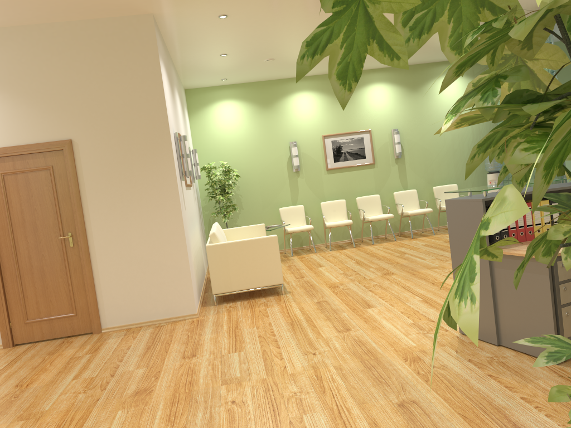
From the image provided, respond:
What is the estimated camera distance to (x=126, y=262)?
17.7 feet

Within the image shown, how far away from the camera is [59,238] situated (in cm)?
532

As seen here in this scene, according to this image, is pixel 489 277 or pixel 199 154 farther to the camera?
pixel 199 154

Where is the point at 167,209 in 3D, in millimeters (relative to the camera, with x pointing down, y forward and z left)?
(-52, 5433, 1296)

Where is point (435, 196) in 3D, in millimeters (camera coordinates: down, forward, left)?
(-349, 9823, -2985)

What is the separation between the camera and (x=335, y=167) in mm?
9782

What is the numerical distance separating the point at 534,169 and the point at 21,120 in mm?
8201

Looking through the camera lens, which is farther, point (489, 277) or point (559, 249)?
point (489, 277)

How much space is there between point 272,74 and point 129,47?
4.12m

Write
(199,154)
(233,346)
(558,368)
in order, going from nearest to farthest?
(558,368)
(233,346)
(199,154)

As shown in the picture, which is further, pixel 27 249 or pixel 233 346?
pixel 27 249

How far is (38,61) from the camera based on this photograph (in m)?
5.20

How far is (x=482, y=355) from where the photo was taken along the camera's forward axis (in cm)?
344

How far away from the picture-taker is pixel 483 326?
367 centimetres

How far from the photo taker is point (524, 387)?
290cm

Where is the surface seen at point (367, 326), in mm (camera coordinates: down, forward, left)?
(1008, 4414, -729)

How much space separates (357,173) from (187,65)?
3.98 metres

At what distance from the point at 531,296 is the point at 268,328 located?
2397mm

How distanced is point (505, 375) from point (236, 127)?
24.1 ft

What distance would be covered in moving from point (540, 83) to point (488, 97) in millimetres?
139

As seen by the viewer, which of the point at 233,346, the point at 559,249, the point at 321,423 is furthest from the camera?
the point at 233,346

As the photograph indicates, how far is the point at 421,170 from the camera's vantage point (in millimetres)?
10011

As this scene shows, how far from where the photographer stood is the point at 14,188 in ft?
17.2
